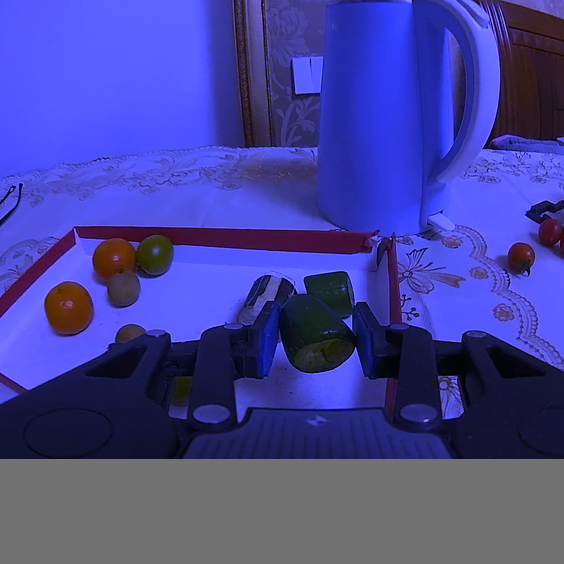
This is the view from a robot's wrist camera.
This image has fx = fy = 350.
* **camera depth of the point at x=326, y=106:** 33.0cm
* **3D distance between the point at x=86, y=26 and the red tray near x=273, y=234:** 90.7cm
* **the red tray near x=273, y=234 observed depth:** 29.2cm
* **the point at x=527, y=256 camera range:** 25.1cm
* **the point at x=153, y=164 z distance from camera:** 58.4cm
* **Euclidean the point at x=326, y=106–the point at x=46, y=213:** 43.9cm
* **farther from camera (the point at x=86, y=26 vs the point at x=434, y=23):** the point at x=86, y=26
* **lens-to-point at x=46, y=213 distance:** 45.8cm
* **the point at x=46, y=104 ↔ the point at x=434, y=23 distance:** 104.8cm
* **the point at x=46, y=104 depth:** 83.6cm
